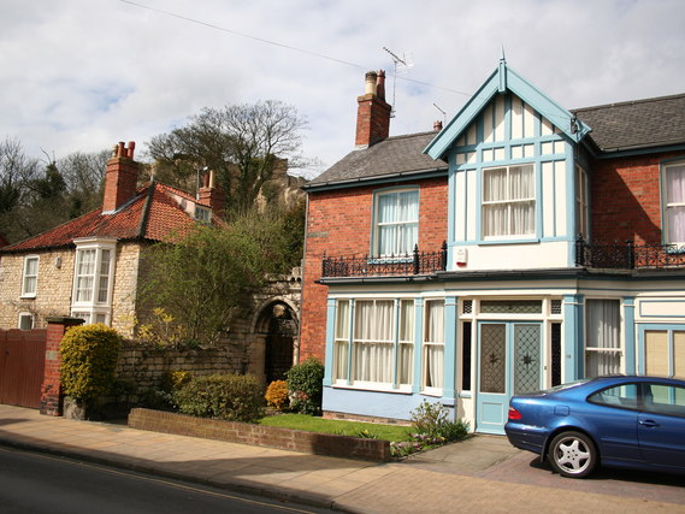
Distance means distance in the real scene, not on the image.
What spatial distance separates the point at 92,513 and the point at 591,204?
12204mm

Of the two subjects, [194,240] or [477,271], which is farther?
[194,240]

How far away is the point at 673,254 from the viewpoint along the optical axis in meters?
13.0

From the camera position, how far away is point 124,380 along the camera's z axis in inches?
604

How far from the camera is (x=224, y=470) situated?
959 centimetres

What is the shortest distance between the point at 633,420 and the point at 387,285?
760 cm

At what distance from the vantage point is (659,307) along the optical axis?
12.4m

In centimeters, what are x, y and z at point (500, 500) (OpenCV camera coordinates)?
(212, 327, 814)

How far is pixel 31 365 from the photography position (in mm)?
15922

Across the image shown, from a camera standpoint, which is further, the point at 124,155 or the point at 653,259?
the point at 124,155

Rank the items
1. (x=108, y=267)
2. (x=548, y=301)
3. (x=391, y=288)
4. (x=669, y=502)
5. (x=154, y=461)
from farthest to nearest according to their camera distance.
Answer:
(x=108, y=267) → (x=391, y=288) → (x=548, y=301) → (x=154, y=461) → (x=669, y=502)

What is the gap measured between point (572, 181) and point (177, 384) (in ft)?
36.7

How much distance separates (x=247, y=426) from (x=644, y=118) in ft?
39.4

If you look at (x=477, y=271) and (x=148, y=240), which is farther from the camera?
(x=148, y=240)

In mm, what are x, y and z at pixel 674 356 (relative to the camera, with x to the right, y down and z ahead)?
(6589, 1982, 12109)

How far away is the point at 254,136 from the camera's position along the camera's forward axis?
42025 mm

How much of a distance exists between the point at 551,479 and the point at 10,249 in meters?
26.8

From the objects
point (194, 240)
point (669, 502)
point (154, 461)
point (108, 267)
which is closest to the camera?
point (669, 502)

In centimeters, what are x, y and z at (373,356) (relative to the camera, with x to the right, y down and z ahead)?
(82, 261, 1578)

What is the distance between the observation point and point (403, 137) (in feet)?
63.3

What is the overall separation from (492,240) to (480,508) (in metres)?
7.13

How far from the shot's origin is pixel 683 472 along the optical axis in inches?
336

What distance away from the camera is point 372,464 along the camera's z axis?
10249 mm
